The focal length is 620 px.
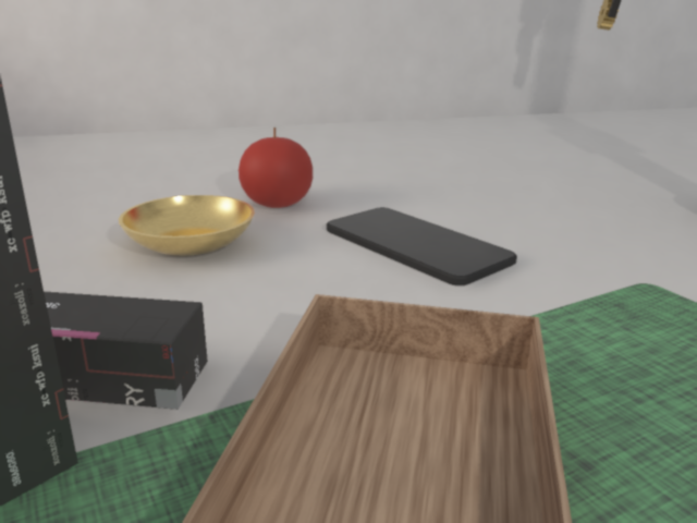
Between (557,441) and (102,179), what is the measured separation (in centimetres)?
60.8

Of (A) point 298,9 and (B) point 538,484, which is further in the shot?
(A) point 298,9

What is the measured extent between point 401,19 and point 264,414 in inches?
34.32

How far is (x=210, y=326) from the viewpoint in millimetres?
393

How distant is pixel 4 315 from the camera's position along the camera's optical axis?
0.23 meters

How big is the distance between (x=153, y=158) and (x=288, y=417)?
0.58 m

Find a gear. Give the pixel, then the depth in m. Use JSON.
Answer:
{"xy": [604, 17], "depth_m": 0.774}

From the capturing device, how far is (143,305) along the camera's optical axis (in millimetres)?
333

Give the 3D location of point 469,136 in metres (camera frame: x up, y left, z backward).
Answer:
(0.190, -0.185, -0.945)

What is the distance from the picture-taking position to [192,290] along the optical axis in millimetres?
440

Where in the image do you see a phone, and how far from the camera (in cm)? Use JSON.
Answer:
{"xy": [423, 245], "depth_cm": 50.3}

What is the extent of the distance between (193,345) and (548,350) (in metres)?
0.21

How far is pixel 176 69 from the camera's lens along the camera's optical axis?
0.93 metres

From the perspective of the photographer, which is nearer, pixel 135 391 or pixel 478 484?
pixel 478 484

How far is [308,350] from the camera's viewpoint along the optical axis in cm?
34.1

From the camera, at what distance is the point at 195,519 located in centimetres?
20.5

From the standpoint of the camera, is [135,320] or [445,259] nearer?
[135,320]

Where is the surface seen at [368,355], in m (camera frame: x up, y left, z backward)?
(-0.054, -0.012, -0.356)

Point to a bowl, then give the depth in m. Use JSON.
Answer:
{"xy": [186, 222], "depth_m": 0.549}

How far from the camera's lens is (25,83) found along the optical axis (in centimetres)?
88.2
